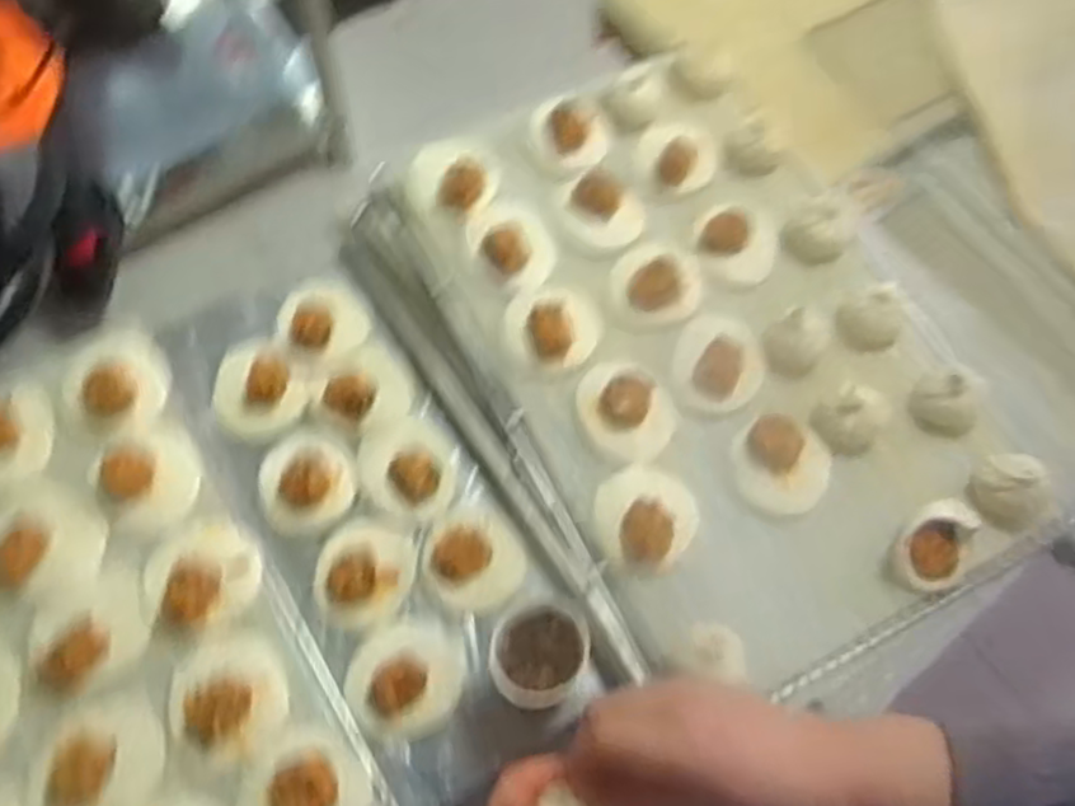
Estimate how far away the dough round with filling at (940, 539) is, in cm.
73.7
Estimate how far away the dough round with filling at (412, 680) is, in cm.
73.3
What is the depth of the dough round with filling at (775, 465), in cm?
77.4
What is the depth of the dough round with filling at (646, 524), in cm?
74.9
